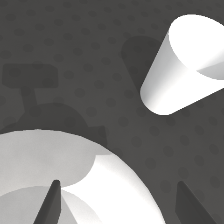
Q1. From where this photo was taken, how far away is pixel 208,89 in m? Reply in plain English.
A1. Depth: 0.192 m.

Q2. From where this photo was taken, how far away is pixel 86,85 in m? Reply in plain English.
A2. Depth: 0.263 m.

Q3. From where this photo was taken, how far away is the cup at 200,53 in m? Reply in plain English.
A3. Depth: 0.245 m.

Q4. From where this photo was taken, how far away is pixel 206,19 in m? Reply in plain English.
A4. Depth: 0.215 m.

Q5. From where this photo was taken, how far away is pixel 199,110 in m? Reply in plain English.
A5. Depth: 0.294 m.

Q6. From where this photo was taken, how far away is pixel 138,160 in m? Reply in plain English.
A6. Depth: 0.238 m.

